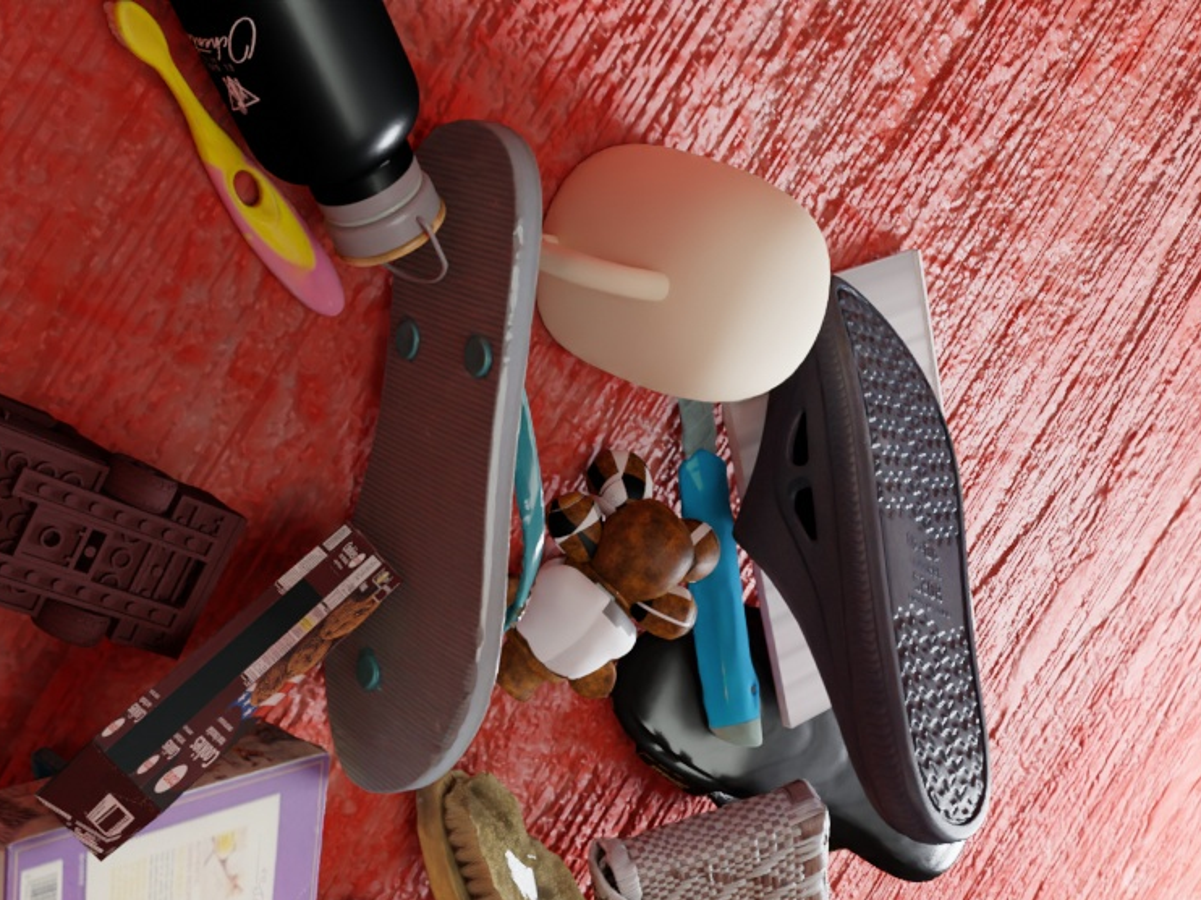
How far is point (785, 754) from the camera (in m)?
0.772
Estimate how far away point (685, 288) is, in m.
0.551
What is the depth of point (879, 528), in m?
0.648
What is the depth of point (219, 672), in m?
0.513
